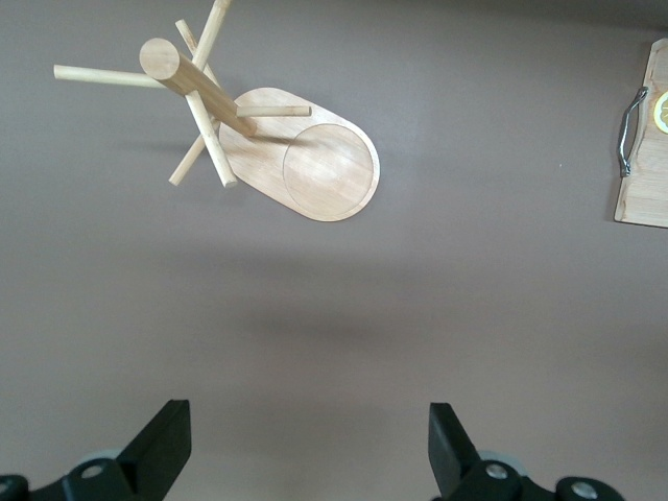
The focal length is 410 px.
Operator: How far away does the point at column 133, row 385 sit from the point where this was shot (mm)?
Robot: 579 millimeters
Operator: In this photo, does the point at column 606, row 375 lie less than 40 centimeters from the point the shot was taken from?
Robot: no
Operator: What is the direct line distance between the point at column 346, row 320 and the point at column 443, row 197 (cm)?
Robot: 21.6 centimeters
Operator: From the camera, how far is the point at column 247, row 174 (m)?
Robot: 0.530 meters
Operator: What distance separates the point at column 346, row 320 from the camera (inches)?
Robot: 22.5 inches
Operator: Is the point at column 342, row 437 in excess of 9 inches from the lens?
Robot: yes
